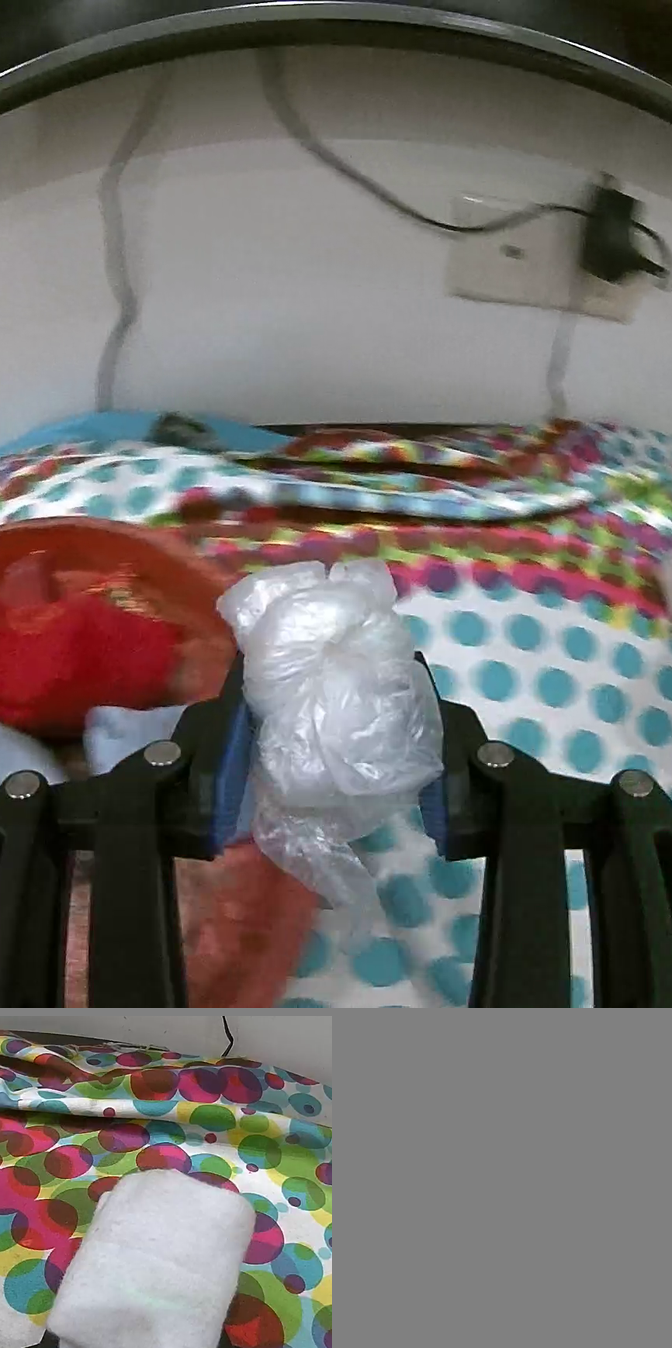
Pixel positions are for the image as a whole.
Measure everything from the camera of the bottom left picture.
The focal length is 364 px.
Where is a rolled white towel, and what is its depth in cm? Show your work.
Position in the image: (154, 1293)
Edges: (57, 1293), (218, 1340)
Apparent size = √((218 - 57)² + (1340 - 1293)²) = 168 px
Physical size ≈ 4.1 cm
Distance from the camera = focal length × physical size / apparent size = 364 × 4.1 / 168 = 8.9 cm
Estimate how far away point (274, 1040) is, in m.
0.235
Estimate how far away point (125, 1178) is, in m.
0.099
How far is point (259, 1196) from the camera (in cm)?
17.2
